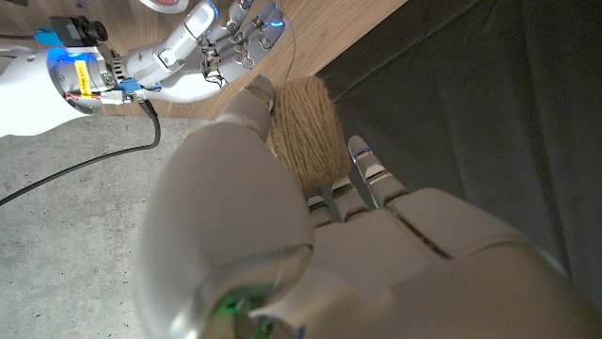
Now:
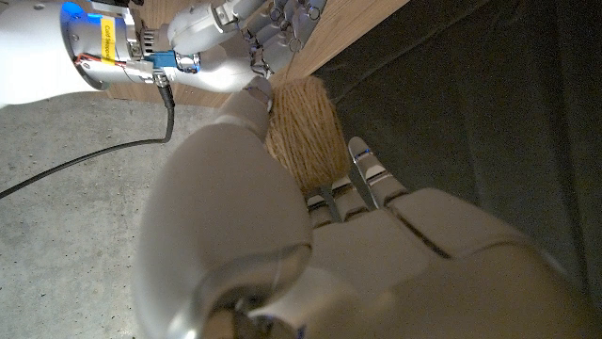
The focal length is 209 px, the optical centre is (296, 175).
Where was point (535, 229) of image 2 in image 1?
[519, 225]
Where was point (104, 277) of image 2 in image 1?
[101, 294]
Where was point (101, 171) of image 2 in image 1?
[97, 187]
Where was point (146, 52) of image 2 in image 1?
moved
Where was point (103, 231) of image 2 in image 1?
[100, 247]
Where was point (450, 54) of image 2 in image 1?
[431, 62]
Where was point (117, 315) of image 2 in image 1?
[113, 333]
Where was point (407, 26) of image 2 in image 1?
[391, 37]
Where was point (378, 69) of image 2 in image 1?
[366, 78]
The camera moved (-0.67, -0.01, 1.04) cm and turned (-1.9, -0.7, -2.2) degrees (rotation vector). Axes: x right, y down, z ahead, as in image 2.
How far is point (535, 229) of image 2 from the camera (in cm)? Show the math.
Match in image 1: (519, 225)
Lens distortion: small
Without the rotation = (519, 225) rotated by (1.9, 0.7, 2.2) degrees = (521, 227)
Shift in x = 521 − 535 = -14 px
Pixels from centre = 521 − 296 = 225 px
Depth = (focal length × move right − pixels from centre × move ahead) ÷ shift = (209 × (-0.67) − 225 × 1.04) ÷ (-14) = (-140.03 − 234) ÷ (-14) = -374.03 ÷ (-14) = 26.7 cm
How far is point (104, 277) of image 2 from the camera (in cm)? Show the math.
Match in image 1: (101, 294)
Lens distortion: small, but non-square pixels can throw off triangulation
Depth by eye ≈ 64.4 cm
